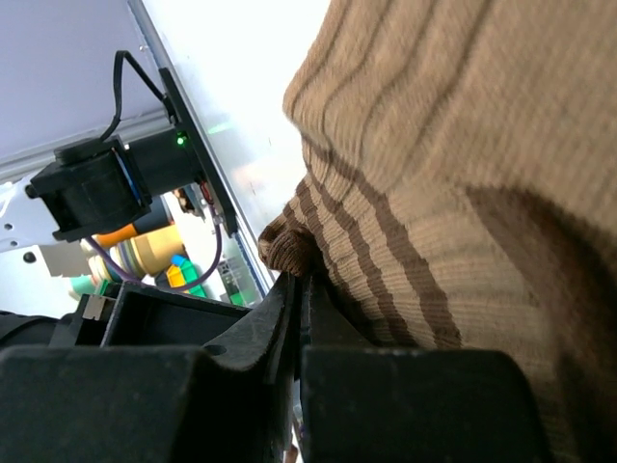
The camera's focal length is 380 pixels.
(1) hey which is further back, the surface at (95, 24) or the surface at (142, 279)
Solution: surface at (142, 279)
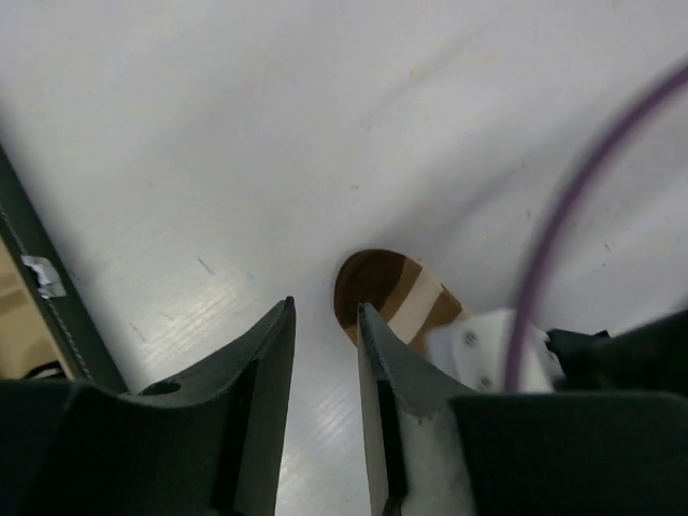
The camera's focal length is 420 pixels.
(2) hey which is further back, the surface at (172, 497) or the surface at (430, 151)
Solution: surface at (430, 151)
